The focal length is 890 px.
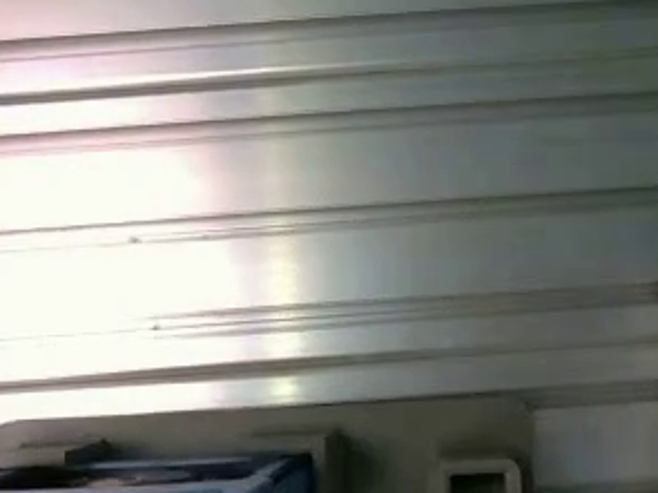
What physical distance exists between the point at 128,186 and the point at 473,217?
14.3cm

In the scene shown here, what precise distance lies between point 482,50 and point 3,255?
0.215 m

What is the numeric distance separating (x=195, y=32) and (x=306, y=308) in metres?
0.125

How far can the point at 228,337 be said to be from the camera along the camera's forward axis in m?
0.367

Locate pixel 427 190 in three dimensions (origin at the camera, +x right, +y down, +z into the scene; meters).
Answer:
(0.041, -0.023, 0.364)

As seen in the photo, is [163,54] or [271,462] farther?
[163,54]

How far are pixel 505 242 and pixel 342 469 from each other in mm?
113

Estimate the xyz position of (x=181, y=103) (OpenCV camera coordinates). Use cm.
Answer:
(-6.0, -5.9, 38.0)

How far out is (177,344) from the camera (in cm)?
36.8

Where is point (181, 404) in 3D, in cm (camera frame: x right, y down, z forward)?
(-5.9, 6.5, 36.5)

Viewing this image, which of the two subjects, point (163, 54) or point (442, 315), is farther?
point (163, 54)

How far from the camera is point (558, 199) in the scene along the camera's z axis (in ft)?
1.175

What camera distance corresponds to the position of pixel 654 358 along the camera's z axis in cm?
34.6

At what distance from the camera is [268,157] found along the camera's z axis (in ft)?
1.224

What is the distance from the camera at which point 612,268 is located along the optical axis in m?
0.352

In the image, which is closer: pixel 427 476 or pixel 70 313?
pixel 427 476

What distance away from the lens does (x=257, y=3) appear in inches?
15.00

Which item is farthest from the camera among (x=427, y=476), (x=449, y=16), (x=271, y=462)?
(x=449, y=16)

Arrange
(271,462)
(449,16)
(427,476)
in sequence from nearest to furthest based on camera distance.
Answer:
1. (271,462)
2. (427,476)
3. (449,16)

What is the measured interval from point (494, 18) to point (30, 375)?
24.1 cm

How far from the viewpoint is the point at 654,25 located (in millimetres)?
362

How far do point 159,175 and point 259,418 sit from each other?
10.8cm

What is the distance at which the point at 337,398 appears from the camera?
359 mm
